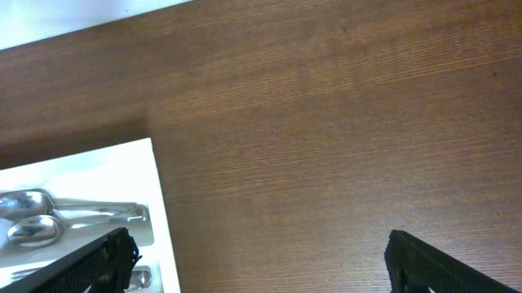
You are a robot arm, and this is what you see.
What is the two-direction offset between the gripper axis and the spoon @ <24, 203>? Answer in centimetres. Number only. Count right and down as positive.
(-29.8, 13.5)
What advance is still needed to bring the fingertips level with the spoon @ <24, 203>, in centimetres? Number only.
19.8
